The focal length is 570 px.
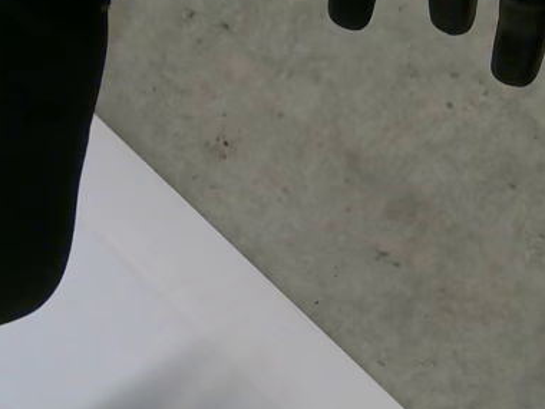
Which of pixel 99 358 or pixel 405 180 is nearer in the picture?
pixel 99 358

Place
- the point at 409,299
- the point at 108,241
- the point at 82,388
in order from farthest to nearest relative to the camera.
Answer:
the point at 409,299 → the point at 108,241 → the point at 82,388

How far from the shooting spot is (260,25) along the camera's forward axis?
584 millimetres

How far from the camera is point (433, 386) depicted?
1.905ft

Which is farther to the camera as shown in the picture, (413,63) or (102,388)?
(413,63)

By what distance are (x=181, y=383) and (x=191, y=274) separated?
143 mm

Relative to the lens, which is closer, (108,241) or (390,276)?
(108,241)

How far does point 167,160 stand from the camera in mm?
636

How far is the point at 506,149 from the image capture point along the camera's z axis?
0.527 m

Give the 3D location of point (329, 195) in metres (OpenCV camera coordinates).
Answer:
(0.059, -0.009, 0.586)

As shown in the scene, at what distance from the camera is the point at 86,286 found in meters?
0.405

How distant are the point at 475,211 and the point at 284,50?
9.79 inches

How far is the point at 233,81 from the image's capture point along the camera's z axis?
601 mm

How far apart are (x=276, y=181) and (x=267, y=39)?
0.142 metres

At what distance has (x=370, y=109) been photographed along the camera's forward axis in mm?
561

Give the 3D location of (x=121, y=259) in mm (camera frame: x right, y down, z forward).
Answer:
(-119, 44, 461)

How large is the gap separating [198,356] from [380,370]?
25.4 cm

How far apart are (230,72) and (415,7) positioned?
0.195m

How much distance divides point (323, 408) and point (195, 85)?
352mm

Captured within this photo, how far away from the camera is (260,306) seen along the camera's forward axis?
0.552 metres

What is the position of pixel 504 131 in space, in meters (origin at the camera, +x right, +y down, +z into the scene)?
(0.221, -0.071, 0.526)

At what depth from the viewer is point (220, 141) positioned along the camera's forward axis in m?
0.614

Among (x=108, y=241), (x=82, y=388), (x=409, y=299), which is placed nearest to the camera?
(x=82, y=388)
